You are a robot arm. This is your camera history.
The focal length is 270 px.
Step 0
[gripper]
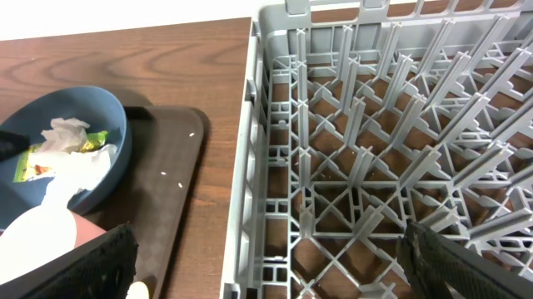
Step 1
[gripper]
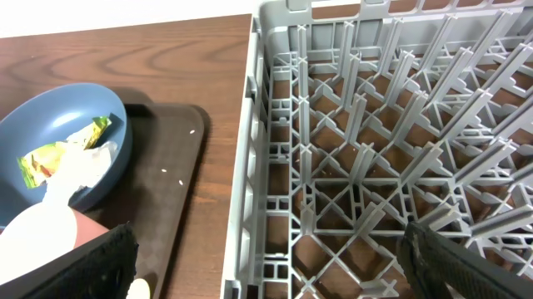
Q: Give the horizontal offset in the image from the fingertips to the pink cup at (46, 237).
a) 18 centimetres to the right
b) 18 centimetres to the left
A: b
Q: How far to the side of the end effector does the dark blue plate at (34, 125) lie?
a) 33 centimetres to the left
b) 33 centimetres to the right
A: a
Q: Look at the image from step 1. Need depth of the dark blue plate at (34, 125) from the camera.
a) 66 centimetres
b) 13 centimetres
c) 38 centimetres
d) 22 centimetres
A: c
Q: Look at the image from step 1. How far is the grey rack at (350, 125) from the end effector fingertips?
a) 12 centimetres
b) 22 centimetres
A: b
